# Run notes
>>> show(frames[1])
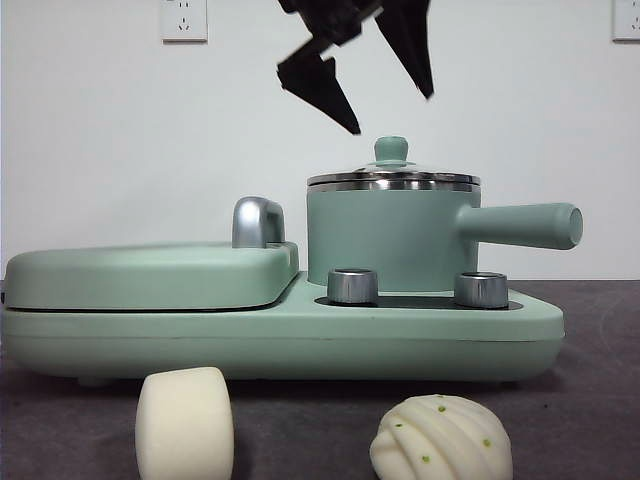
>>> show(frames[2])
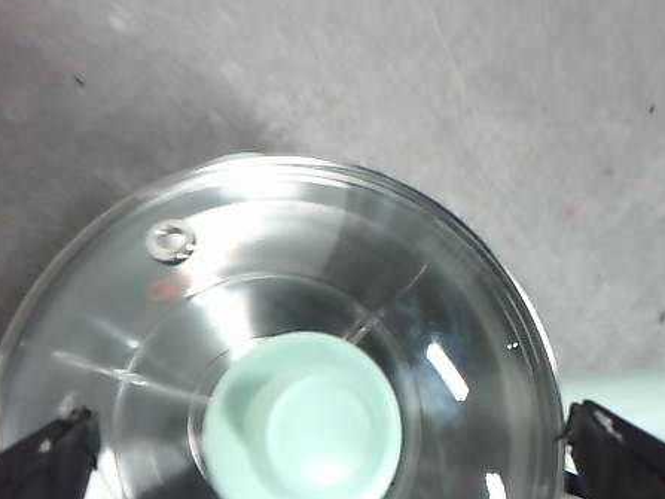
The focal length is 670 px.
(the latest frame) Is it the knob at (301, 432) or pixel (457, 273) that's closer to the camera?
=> knob at (301, 432)
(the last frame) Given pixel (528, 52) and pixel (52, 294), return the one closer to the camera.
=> pixel (52, 294)
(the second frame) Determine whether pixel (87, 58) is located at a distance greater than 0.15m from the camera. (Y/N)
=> Y
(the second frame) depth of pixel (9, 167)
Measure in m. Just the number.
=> 0.328
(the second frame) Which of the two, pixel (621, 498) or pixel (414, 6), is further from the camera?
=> pixel (414, 6)
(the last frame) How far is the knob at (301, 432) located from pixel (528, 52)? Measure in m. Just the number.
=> 0.324
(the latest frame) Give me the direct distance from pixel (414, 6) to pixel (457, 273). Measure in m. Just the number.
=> 0.238
